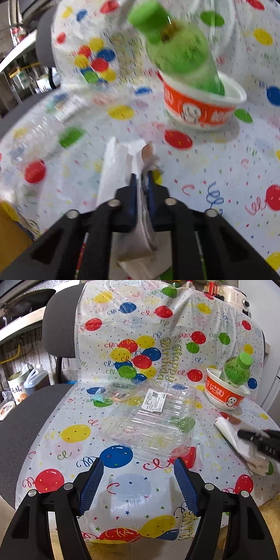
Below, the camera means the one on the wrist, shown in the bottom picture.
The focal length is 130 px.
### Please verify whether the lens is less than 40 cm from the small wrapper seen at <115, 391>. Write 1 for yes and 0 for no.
1

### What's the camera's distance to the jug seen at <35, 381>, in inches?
24.2

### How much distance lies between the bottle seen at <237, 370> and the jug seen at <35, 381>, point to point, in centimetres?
95.0

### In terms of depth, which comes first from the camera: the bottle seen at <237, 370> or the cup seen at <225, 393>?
bottle

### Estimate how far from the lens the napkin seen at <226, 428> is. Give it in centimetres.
20.6

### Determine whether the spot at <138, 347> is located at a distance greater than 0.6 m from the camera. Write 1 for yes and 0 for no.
0

